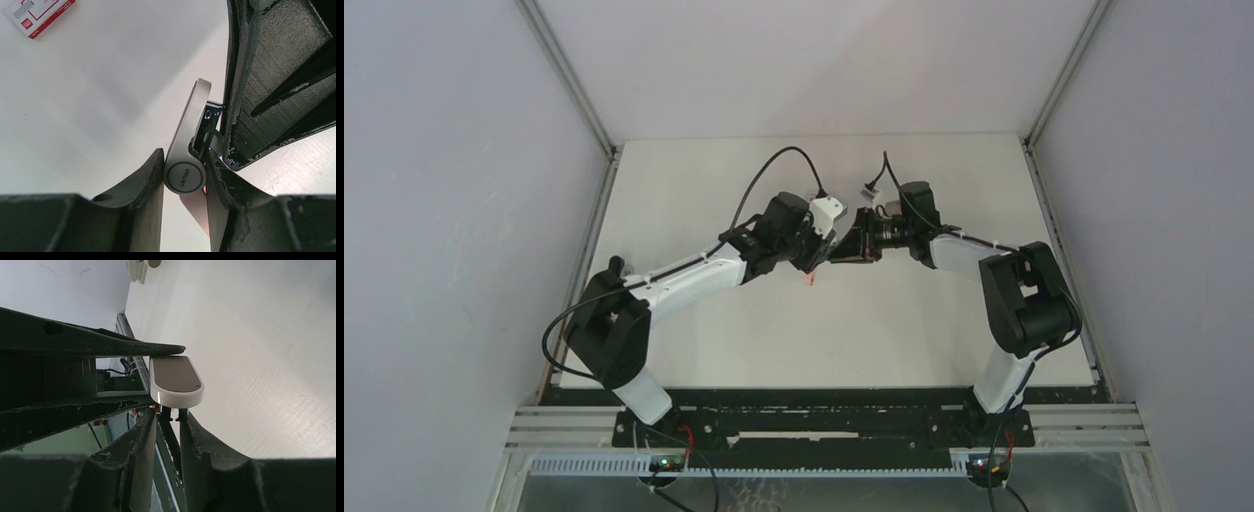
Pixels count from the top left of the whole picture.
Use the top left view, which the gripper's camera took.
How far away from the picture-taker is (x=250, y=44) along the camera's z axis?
0.088m

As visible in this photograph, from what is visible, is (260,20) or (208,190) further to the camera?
(208,190)

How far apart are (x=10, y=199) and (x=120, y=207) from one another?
20 millimetres

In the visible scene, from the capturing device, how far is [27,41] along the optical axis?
0.932 feet

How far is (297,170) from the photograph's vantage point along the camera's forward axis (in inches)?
9.80

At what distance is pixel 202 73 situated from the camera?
0.857ft

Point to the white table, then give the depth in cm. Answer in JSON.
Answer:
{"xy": [79, 105], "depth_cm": 27.7}

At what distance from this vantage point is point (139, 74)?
269mm

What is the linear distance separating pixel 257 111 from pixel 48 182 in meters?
0.265

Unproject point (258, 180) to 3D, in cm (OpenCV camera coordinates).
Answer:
(10.5, 6.3, 25.4)

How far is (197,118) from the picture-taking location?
0.121 meters

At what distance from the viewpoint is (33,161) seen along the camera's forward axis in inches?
11.14

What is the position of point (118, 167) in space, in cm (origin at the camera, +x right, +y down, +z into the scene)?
(-5.8, 4.8, 27.2)

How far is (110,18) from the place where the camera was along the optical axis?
27.3cm

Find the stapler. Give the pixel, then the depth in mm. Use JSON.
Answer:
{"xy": [184, 126], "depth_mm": 122}

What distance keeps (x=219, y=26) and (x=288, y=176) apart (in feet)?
0.630

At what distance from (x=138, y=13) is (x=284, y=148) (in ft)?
0.761

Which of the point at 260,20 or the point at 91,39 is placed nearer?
the point at 260,20

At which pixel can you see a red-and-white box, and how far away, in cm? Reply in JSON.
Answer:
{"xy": [40, 15], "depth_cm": 27.1}

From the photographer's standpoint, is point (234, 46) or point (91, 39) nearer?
point (234, 46)
